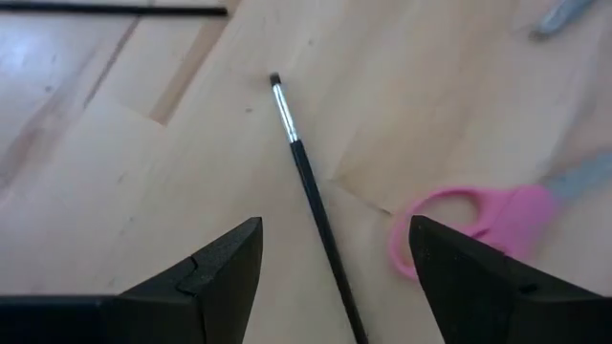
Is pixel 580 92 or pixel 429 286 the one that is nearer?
pixel 429 286

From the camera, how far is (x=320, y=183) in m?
0.147

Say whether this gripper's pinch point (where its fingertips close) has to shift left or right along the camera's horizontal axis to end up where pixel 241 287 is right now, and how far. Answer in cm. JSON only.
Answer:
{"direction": "left", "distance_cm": 2.8}

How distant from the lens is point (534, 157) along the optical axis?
0.489 feet

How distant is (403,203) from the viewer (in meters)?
0.145

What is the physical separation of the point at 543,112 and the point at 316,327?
0.495 feet

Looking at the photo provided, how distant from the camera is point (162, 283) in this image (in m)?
0.062

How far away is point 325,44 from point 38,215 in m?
0.164

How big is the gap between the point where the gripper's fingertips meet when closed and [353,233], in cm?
3.6

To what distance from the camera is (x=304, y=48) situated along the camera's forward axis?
0.161 m

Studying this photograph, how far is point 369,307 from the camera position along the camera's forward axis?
0.138 metres

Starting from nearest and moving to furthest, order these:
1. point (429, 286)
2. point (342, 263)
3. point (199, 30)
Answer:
point (429, 286), point (342, 263), point (199, 30)

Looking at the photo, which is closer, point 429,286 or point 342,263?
point 429,286

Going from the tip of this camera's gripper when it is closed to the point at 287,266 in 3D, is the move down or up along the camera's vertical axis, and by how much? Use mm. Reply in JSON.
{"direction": "down", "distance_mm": 23}

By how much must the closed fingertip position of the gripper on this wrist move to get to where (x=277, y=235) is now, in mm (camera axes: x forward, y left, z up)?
(34, 24, -9)

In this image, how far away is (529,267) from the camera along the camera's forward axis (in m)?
0.068

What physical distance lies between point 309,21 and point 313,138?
65mm

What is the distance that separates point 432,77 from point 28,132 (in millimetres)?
206

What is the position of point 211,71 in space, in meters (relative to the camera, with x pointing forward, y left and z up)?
(0.158, 0.050, 0.053)

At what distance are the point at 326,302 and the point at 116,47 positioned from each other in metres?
0.168

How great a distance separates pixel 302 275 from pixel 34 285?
12.4 centimetres

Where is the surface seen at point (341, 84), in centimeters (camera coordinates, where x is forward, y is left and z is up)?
(15.6, -1.7, 4.5)

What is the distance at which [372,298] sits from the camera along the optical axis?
138mm

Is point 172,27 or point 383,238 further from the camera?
point 172,27

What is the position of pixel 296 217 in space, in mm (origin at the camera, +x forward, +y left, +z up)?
(144, 6, -20)

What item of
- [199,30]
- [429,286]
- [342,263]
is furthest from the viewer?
[199,30]

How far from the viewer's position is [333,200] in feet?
0.477
